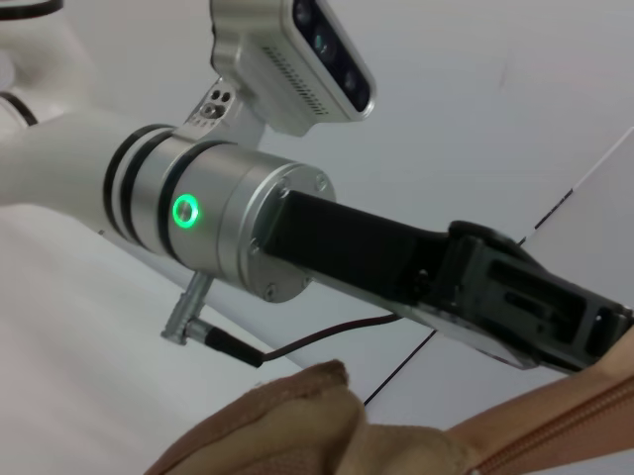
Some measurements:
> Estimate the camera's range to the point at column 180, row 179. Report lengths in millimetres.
201mm or so.
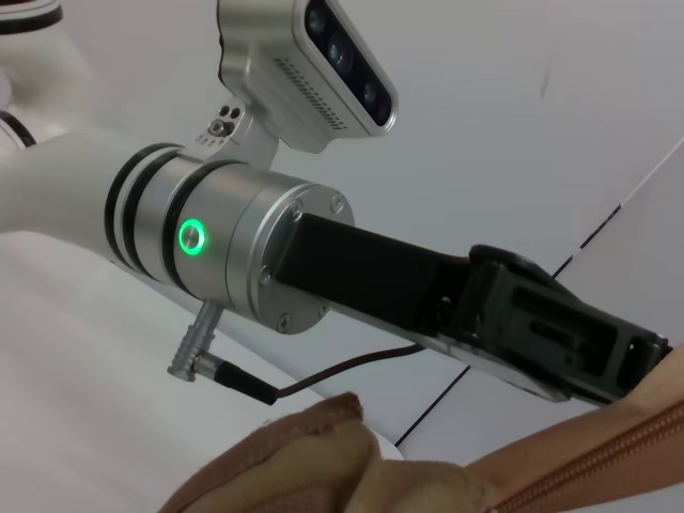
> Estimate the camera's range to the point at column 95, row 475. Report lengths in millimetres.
462mm or so.
